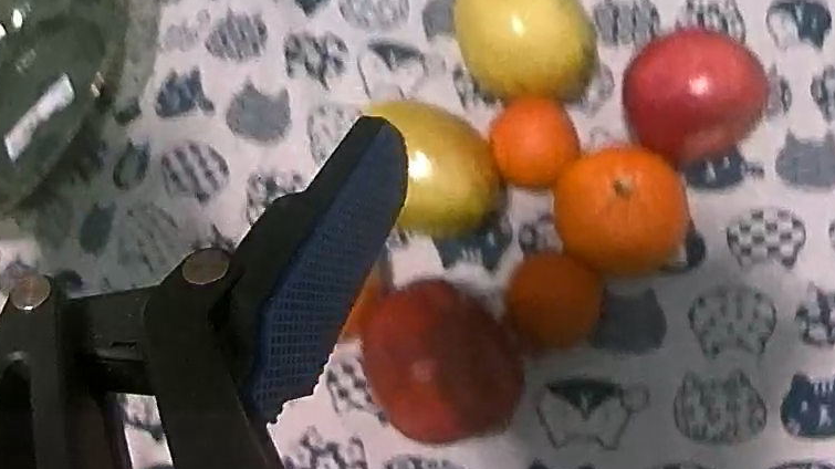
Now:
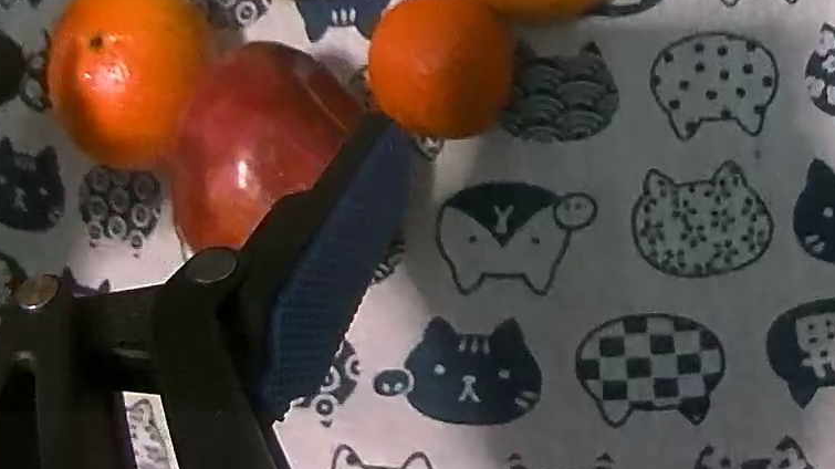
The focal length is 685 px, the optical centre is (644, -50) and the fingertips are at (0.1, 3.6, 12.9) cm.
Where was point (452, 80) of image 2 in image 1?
[560, 311]
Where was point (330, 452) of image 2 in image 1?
out of view
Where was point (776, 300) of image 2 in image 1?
[766, 459]
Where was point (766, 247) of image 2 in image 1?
[761, 426]
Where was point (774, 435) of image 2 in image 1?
out of view
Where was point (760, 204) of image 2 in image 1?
[758, 399]
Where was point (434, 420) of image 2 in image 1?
out of view
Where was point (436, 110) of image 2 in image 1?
[547, 329]
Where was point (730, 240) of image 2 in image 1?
[737, 421]
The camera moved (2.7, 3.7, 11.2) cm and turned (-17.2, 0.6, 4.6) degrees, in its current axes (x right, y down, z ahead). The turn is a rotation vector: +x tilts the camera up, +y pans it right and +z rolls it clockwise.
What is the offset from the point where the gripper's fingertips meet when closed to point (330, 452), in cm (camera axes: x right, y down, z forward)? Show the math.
Same point in image 1: out of view, so can't triangulate
Depth by eye ≈ 14.1 cm
Right of the camera ≈ -9.0 cm
Down from the camera ≈ 14.4 cm
From the fingertips = (right, down, depth) - fingertips = (-9.0, 14.4, 14.1) - (0.1, 3.6, 12.9) = (-9.1, 10.8, 1.2) cm
Is that point where the fingertips would close? no
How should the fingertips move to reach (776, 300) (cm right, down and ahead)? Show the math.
Same point in image 1: (766, 459)
Lens distortion: too large to triangulate
Depth by eye ≈ 18.1 cm
Right of the camera ≈ 3.9 cm
Down from the camera ≈ 10.3 cm
From the fingertips = (right, down, depth) - fingertips = (3.9, 10.3, 18.1) - (0.1, 3.6, 12.9) = (3.8, 6.7, 5.2) cm
Is that point where the fingertips would close? no
